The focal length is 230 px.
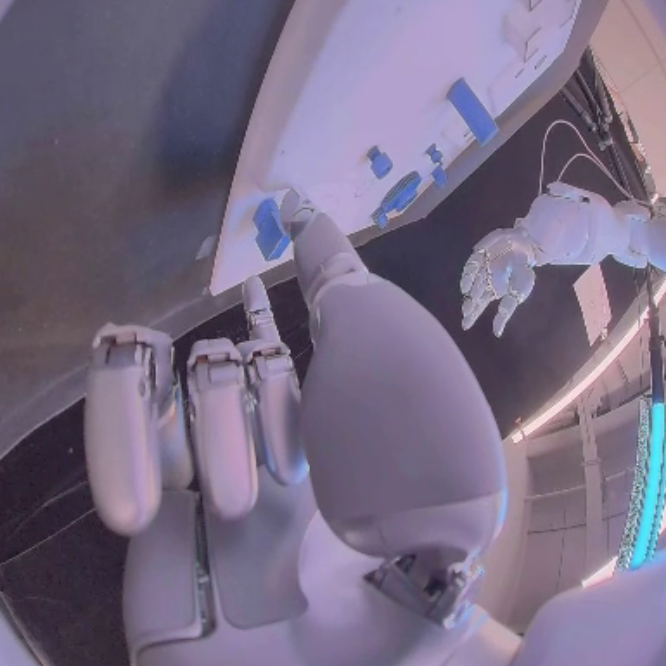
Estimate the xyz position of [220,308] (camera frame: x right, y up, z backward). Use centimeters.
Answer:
(-12.4, 2.0, -24.0)

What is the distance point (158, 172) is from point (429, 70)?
140mm

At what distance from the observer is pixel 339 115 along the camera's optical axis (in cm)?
8.8

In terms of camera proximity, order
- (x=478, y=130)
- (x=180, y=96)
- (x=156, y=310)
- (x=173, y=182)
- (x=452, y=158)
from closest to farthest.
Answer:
(x=180, y=96)
(x=173, y=182)
(x=478, y=130)
(x=156, y=310)
(x=452, y=158)

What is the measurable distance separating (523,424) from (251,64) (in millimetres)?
1434

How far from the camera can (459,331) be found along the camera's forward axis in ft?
3.27

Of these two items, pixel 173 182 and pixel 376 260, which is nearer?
pixel 173 182

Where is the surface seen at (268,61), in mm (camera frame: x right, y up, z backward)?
(-24, 84, -64)

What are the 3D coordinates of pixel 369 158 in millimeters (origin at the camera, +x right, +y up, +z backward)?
(25, 93, -138)

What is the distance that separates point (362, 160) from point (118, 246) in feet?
0.48

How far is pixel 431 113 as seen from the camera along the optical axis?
130 mm

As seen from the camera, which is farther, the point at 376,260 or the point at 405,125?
the point at 376,260

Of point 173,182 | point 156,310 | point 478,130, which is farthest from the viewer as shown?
point 156,310

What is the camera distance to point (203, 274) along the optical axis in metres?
0.16

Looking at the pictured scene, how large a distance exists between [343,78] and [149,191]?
0.295 ft

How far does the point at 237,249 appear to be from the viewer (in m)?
0.16

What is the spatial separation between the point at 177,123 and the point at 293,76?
46 mm

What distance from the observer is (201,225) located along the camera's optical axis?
11.9cm

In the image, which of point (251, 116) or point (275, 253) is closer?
point (251, 116)

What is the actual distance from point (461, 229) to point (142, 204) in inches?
43.34

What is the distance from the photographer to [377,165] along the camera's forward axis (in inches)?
5.05

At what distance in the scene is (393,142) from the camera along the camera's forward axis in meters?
0.14

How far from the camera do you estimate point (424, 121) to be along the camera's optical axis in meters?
0.14
